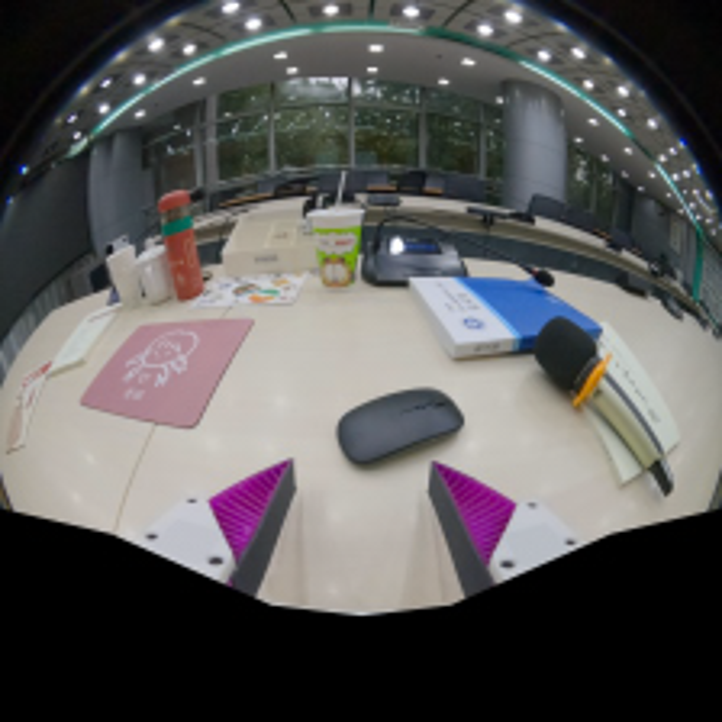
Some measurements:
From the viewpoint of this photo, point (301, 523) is 17.4 centimeters away.
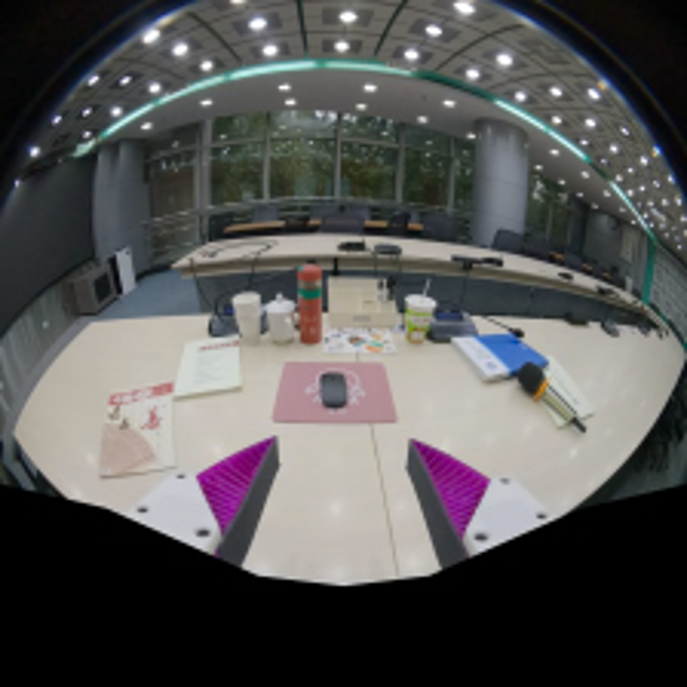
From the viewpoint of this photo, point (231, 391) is 59.3 centimeters away.
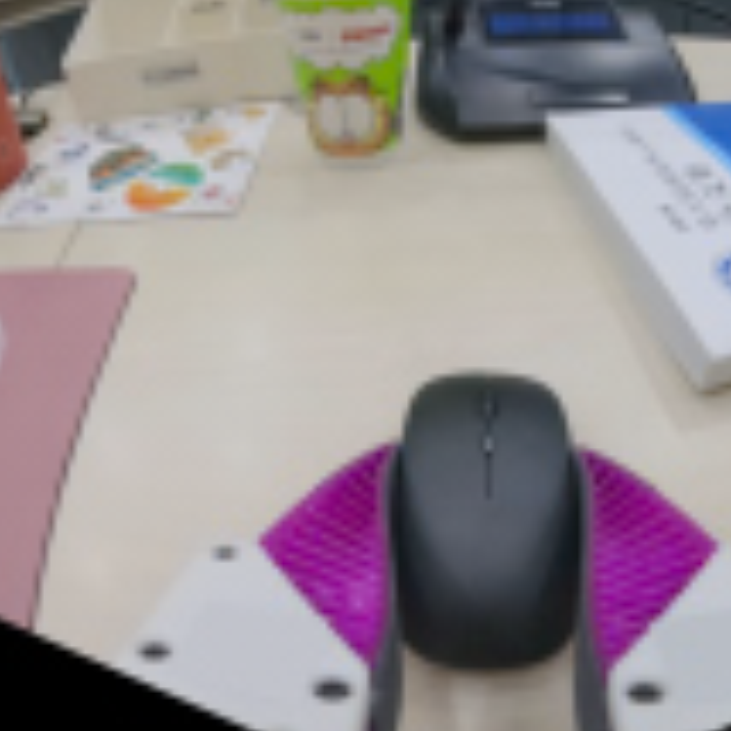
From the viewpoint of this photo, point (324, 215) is 33.0 centimeters away.
